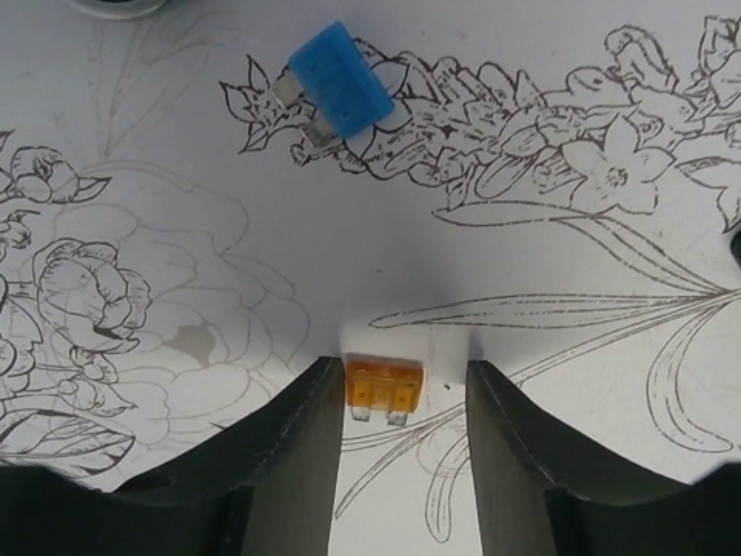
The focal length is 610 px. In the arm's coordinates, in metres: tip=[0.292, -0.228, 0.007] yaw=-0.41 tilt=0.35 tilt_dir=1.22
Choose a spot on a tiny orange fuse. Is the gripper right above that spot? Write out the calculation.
Tiny orange fuse: at (379, 384)
Spot straight below the gripper: (384, 365)
Offset right in the picture ≈ -0.002 m
Offset up in the picture ≈ -0.005 m
Picture right, in the arm's axes = (cos(yaw), sin(yaw)) = (cos(-0.41), sin(-0.41)) = (0.917, -0.399)
Picture up, in the arm's axes = (-sin(yaw), cos(yaw)) = (0.399, 0.917)
Move = offset right × picture right + offset up × picture up = -0.002 × (0.917, -0.399) + (-0.005) × (0.399, 0.917) = (-0.004, -0.004) m
Target = tip + move = (0.292, -0.228) + (-0.004, -0.004) = (0.288, -0.232) m
Distance to move = √((-0.004)² + (-0.004)²) = 0.006 m
Lined up (within 0.02 m)? 0.006 < 0.02, so yes
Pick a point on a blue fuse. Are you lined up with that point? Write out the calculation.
Blue fuse: at (327, 71)
Spot straight below the gripper: (384, 365)
Offset right in the picture ≈ -0.009 m
Offset up in the picture ≈ 0.070 m
Picture right, in the arm's axes = (cos(yaw), sin(yaw)) = (cos(-0.41), sin(-0.41)) = (0.917, -0.399)
Picture up, in the arm's axes = (-sin(yaw), cos(yaw)) = (0.399, 0.917)
Move = offset right × picture right + offset up × picture up = -0.009 × (0.917, -0.399) + 0.070 × (0.399, 0.917) = (0.020, 0.068) m
Target = tip + move = (0.292, -0.228) + (0.020, 0.068) = (0.312, -0.160) m
Distance to move = √(0.020² + 0.068²) = 0.071 m
Lined up (within 0.02 m)? 0.071 ≥ 0.02, so no
